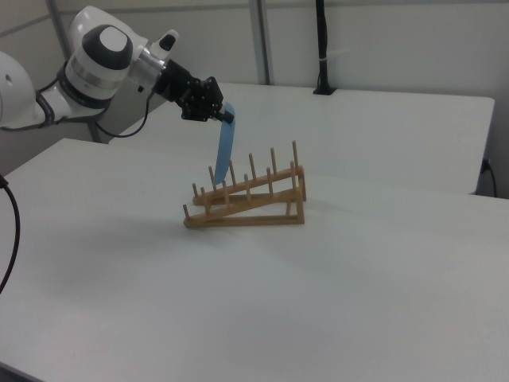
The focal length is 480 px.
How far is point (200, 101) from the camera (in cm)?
101.0
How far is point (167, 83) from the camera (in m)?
0.969
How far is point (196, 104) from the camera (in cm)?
102.7
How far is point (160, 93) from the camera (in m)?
0.989
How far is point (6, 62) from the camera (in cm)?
67.5
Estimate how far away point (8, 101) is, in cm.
66.6
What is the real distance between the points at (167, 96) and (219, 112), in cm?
11.6
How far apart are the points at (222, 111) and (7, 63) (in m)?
0.453
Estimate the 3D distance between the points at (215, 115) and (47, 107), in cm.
34.3
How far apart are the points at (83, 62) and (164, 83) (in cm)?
17.0
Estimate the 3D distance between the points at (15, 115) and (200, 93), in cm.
39.5
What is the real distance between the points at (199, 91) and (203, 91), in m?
0.009
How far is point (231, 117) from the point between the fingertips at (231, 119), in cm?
0.8
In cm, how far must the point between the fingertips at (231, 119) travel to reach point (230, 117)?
1.5
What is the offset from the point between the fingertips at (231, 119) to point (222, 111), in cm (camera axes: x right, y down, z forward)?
-1.8, -1.4, -2.3
